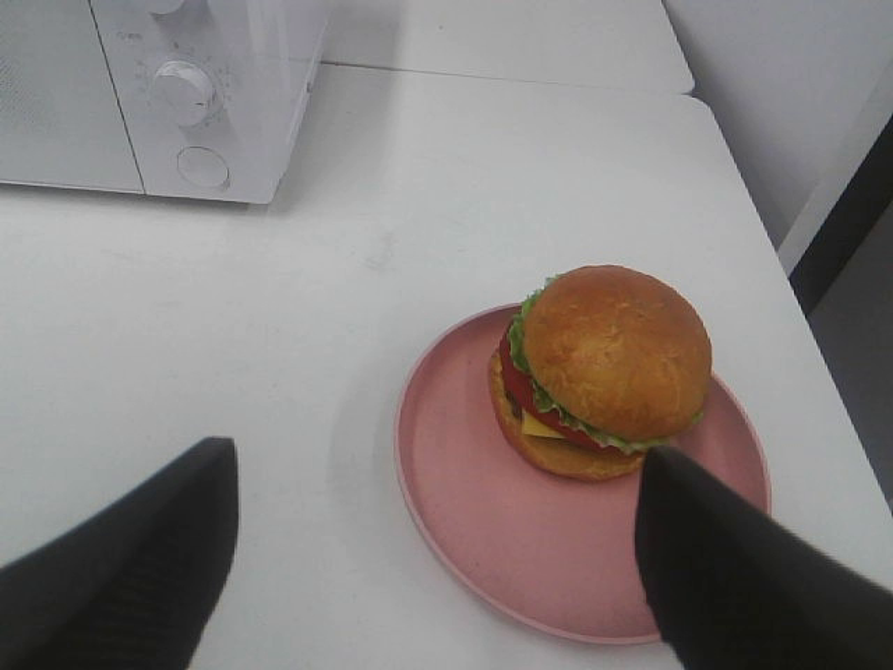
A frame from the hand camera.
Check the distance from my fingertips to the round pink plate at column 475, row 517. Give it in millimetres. 247
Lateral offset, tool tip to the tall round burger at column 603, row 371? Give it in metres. 0.077 right
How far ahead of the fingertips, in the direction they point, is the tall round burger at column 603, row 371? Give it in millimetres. 192
